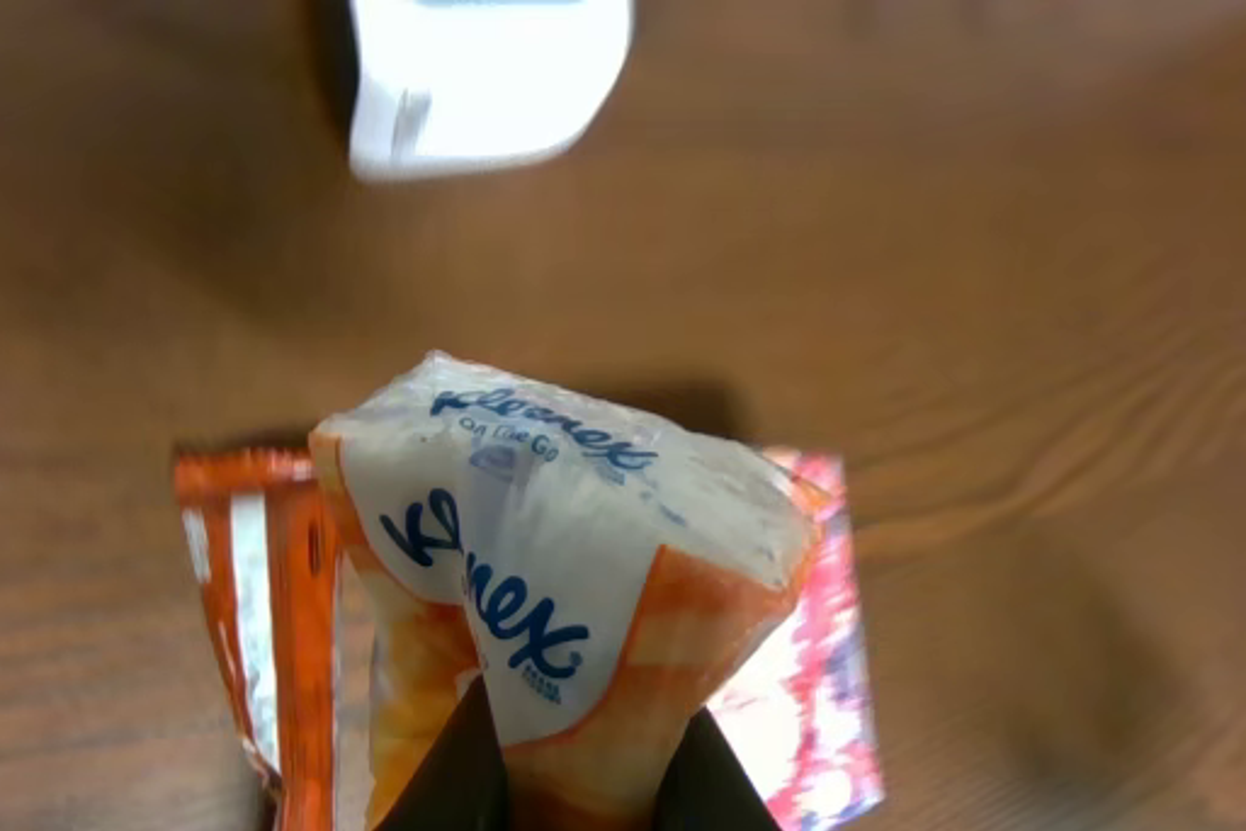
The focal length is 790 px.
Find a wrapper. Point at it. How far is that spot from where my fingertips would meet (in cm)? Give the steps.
Where the fingertips would meet: pixel (566, 718), depth ≈ 9.5 cm
Wrapper: pixel (564, 550), depth ≈ 7.1 cm
Forward = object depth - fingertip depth = 7.1 - 9.5 = -2.4 cm
Right of the fingertips ≈ 0.0 cm
Down from the fingertips ≈ -2.4 cm
Distance = √(forward² + right² + down²) = √((-2.4)² + 0.0² + (-2.4)²) = 3.4 cm
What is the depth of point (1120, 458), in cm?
43.7
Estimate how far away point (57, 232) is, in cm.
22.6
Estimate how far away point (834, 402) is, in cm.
34.9
